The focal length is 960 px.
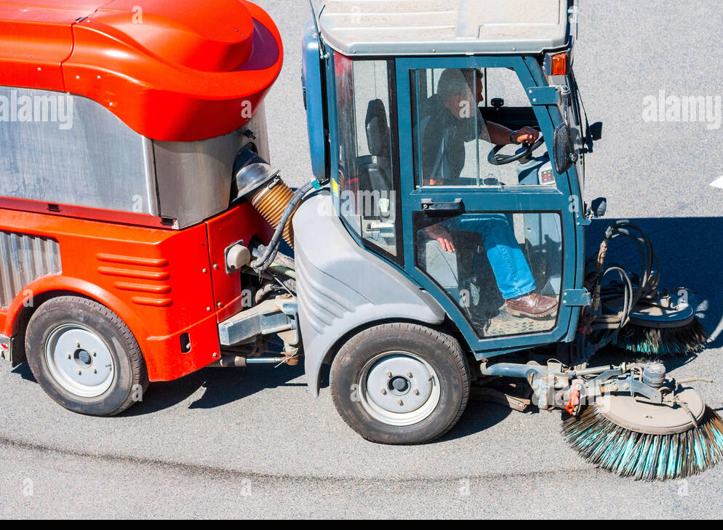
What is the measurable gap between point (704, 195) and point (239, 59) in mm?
4023

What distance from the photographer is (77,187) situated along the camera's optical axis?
5006 mm

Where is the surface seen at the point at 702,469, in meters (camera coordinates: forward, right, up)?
(4.98, 1.75, -1.05)

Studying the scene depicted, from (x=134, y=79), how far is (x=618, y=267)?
110 inches

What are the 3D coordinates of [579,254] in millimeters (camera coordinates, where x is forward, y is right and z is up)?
(4705, 1064, 50)

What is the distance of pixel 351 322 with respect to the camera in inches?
195

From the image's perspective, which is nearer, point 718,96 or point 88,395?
point 88,395

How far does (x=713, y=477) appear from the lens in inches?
195

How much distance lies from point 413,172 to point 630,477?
1.95 meters

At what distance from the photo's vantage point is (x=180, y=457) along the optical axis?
5.32 m

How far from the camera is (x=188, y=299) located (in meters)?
5.17

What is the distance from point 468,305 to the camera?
4.91 meters

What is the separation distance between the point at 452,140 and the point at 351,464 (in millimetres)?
1861

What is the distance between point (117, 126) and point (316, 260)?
120 centimetres

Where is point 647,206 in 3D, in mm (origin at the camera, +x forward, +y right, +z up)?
(7233, 2151, 438)

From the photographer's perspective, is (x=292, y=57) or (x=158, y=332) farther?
(x=292, y=57)

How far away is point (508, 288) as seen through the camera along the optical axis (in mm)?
4853

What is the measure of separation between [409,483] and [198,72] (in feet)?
7.83

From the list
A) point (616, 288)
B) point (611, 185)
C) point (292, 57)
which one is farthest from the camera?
point (292, 57)

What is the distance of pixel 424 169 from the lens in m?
4.59

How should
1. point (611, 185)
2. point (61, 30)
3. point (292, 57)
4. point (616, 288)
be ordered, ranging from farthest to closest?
point (292, 57) > point (611, 185) > point (616, 288) > point (61, 30)

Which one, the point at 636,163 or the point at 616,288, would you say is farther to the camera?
the point at 636,163

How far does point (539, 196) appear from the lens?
4560mm
